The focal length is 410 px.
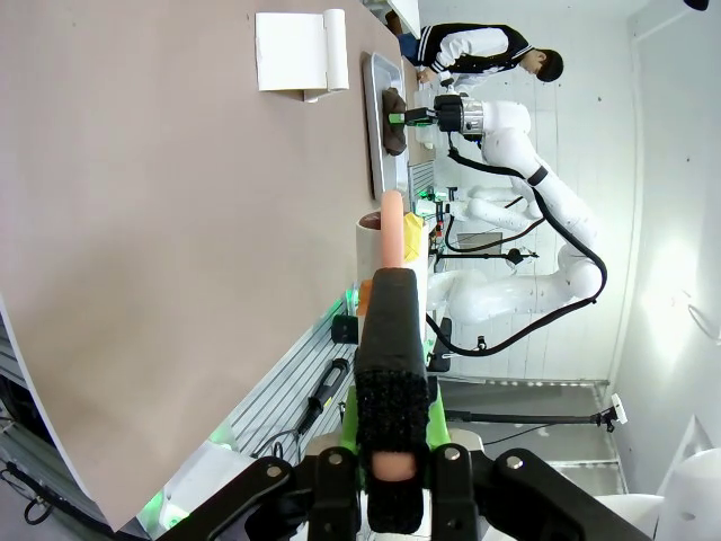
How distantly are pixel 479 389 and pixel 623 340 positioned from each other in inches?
66.44

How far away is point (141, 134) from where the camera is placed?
0.279m

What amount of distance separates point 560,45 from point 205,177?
402.0 cm

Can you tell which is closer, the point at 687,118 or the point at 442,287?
the point at 442,287

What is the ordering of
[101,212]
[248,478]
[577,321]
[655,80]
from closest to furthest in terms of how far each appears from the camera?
[248,478] → [101,212] → [655,80] → [577,321]

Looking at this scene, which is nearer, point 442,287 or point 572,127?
point 442,287

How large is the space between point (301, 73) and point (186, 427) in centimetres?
41.1

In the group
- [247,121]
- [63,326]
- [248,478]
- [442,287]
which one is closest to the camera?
[248,478]

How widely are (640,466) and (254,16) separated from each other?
383.7cm

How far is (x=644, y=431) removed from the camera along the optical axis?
106.22 inches

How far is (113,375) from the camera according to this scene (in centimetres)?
26.2

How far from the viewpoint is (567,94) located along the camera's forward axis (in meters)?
3.260

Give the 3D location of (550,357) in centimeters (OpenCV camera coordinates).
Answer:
(206.5, 88.6, 407.0)

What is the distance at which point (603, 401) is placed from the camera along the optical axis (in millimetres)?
3709

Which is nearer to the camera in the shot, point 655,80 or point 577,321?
point 655,80

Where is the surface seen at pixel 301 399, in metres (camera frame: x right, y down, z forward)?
(-0.132, 0.275, 0.882)

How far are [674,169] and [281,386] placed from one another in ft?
10.765

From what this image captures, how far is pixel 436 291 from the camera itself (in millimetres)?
1164

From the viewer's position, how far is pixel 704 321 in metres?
2.013

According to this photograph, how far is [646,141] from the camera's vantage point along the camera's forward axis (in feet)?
9.712

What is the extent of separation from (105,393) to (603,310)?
172.30 inches

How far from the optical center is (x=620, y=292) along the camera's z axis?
356.4 cm

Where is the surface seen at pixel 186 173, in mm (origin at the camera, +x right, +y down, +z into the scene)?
(-156, -93, 338)
